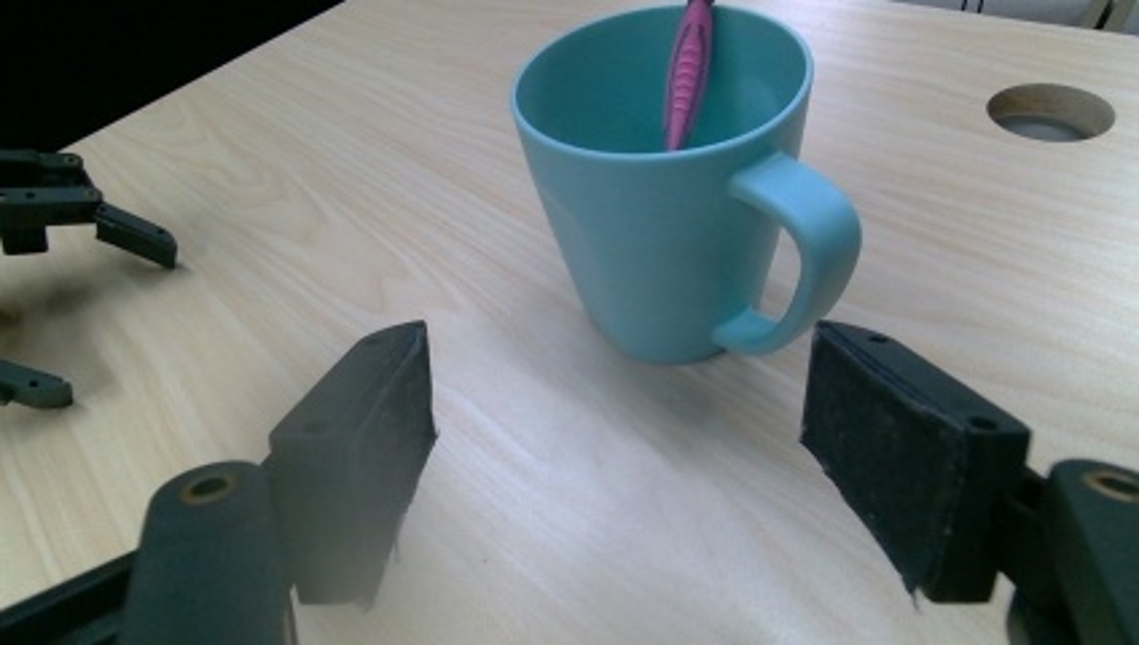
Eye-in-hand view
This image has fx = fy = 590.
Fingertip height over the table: 0.098 metres
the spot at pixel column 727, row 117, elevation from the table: 0.067 metres
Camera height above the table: 0.188 metres
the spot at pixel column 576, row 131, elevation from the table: 0.072 metres
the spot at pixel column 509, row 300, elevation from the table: 0.000 metres
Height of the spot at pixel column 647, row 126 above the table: 0.063 metres
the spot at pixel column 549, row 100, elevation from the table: 0.088 metres
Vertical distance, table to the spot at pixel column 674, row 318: 0.032 metres
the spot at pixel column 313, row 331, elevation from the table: 0.000 metres
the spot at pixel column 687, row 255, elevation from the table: 0.065 metres
